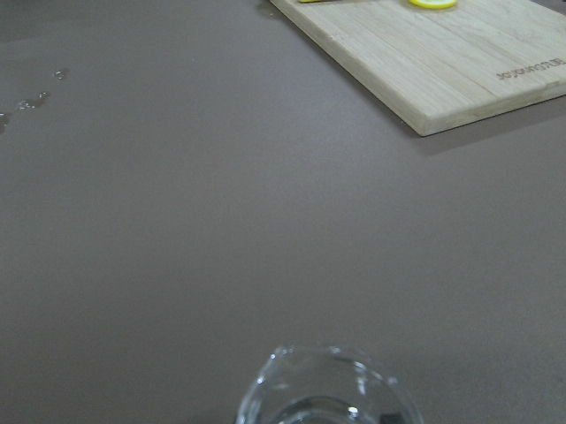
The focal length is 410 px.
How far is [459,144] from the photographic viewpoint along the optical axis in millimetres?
291

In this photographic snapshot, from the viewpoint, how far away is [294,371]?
0.175 m

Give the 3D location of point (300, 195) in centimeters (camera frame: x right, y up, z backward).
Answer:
(1.0, 0.9, -25.7)

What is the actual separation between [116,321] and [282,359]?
83mm

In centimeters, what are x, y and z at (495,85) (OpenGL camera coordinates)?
(16.2, 9.6, -31.3)

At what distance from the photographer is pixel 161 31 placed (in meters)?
0.437

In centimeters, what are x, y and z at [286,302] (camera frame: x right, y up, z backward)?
(0.1, -4.6, -20.4)

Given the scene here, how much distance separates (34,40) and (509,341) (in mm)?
501

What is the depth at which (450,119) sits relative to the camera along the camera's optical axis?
0.964 feet

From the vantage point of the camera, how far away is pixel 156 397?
0.570 feet

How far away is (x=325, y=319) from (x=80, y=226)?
15.4 centimetres

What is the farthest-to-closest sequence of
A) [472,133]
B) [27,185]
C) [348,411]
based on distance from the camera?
1. [472,133]
2. [27,185]
3. [348,411]

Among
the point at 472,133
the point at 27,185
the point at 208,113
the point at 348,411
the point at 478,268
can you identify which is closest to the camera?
the point at 348,411

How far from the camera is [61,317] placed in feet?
0.658

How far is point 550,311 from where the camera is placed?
19.8 centimetres

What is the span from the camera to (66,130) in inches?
12.30

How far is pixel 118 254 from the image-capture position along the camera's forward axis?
227 millimetres

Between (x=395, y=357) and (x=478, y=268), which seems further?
(x=478, y=268)

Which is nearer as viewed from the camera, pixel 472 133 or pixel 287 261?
pixel 287 261

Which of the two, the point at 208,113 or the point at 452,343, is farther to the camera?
the point at 208,113

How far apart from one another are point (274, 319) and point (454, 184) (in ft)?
0.486

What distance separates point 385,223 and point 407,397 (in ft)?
0.326

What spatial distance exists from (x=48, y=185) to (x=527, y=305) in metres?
0.290
